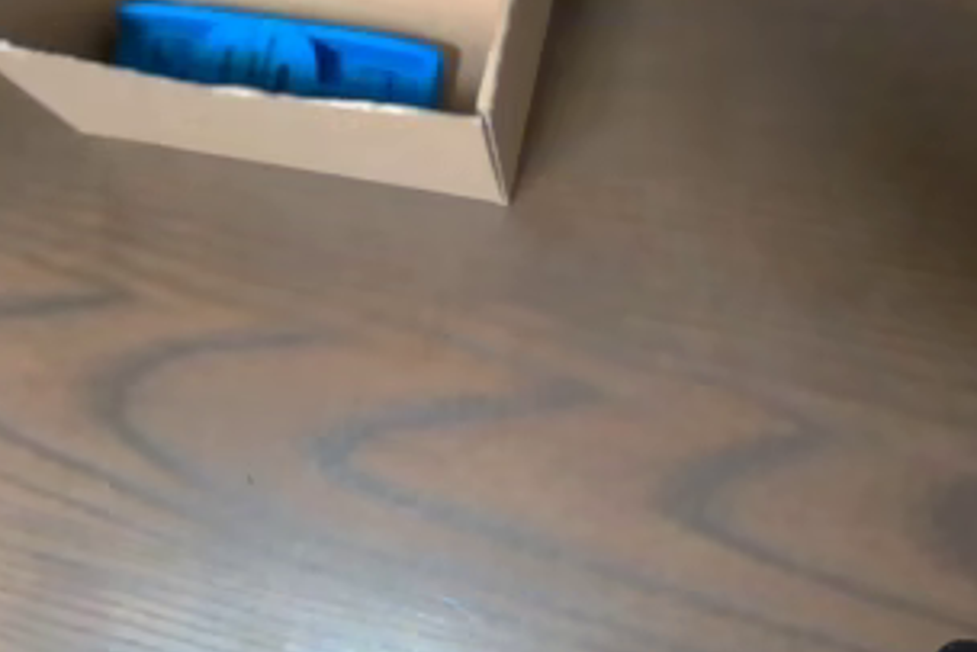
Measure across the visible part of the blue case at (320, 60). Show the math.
Physical size ≈ 14.0 cm
Endpoints: (120, 33), (445, 77)
Size in the image = sqrt((445 - 120)^2 + (77 - 33)^2) = 328 px
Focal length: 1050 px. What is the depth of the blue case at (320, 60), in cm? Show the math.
Depth = focal length * physical size / size in the image = 1050 * 14.0 / 328 = 44.8 cm
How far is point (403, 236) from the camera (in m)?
0.425
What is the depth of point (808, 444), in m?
0.388
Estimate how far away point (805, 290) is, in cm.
39.7
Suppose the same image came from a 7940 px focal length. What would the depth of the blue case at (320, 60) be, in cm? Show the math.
Depth = focal length * physical size / size in the image = 7940 * 14.0 / 328 = 338.9 cm
